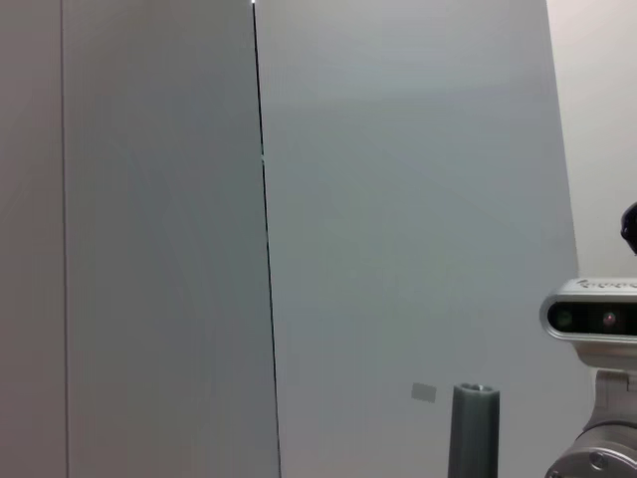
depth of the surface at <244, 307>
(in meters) 0.749 meters
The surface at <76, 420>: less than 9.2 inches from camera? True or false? False
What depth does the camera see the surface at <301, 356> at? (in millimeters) 808 millimeters
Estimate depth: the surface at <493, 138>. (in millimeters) 786 millimeters
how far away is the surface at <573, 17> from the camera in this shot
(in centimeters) 249.7 centimeters
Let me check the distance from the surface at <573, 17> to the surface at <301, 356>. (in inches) 89.5 inches
